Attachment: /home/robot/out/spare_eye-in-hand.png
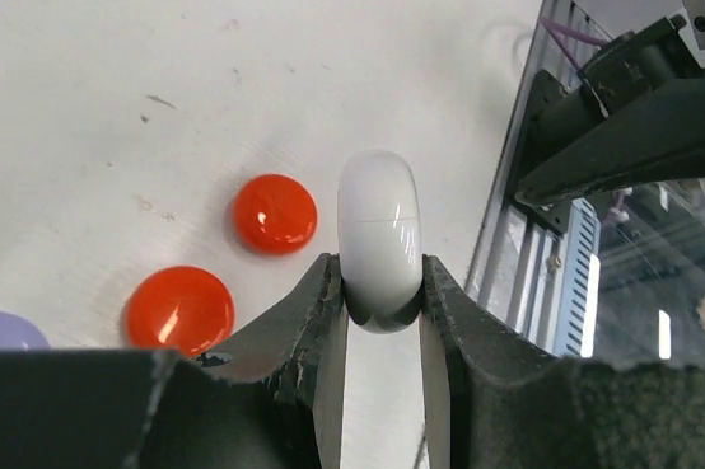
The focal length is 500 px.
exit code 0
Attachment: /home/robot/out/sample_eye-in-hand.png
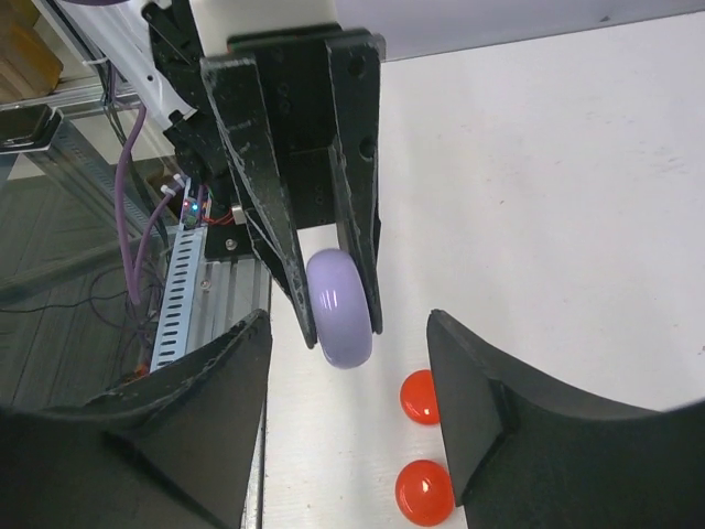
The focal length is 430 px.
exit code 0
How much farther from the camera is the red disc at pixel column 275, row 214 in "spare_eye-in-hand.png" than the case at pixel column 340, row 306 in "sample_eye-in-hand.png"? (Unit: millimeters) 115
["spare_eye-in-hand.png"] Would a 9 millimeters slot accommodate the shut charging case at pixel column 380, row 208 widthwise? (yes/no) no
